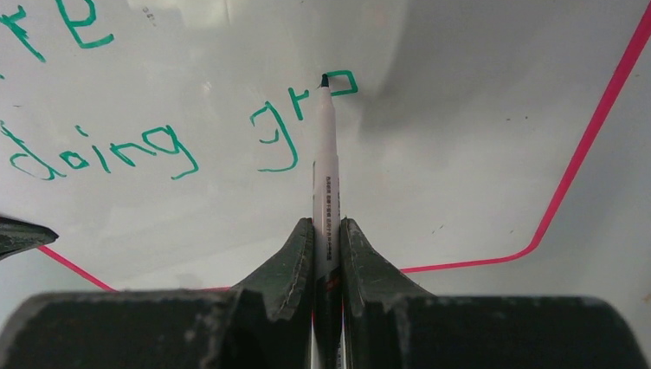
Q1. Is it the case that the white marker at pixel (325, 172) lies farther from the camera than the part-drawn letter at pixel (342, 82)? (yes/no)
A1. no

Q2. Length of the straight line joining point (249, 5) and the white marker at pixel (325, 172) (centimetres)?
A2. ~6.6 centimeters

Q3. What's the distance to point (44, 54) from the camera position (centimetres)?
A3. ~14.6 centimeters

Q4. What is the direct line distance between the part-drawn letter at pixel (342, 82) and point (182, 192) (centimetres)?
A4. ~11.8 centimeters

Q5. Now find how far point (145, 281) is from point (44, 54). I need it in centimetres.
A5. ~21.2 centimeters

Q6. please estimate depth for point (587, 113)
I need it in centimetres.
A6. ~17.4 centimeters

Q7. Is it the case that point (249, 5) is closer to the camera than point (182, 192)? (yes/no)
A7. yes

